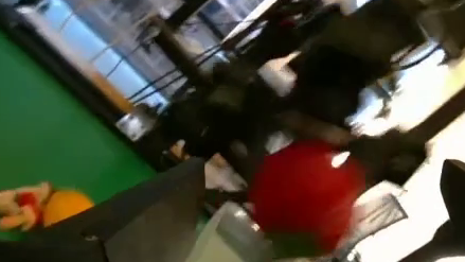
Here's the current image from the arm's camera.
Give the vertical distance between the gripper's pointing direction and the yellow fruit at column 70, row 203 in the hand-mounted camera view. [cm] Use a full sentence. Answer: Looking through the wrist camera, the vertical separation between the gripper's forward line and the yellow fruit at column 70, row 203 is 18.3 cm down.
Would moving the gripper 11 cm in its pointing direction leave it still before the yellow fruit at column 70, row 203? Answer: yep
